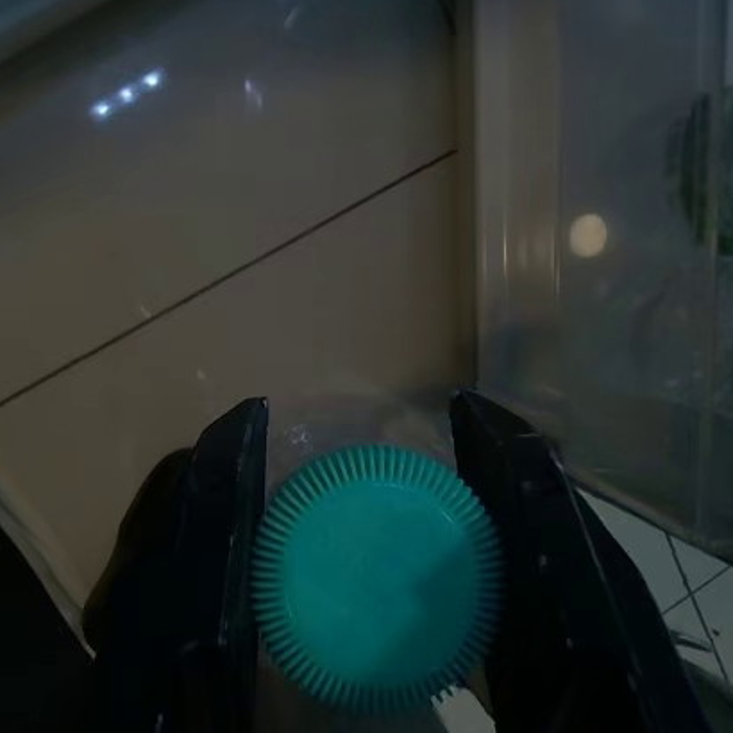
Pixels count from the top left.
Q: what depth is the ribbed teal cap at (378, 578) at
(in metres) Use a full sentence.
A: From where the picture was taken, the ribbed teal cap at (378, 578) is about 0.080 metres away.
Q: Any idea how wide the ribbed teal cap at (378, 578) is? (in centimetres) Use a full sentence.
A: The width across the ribbed teal cap at (378, 578) works out to 2.7 centimetres.
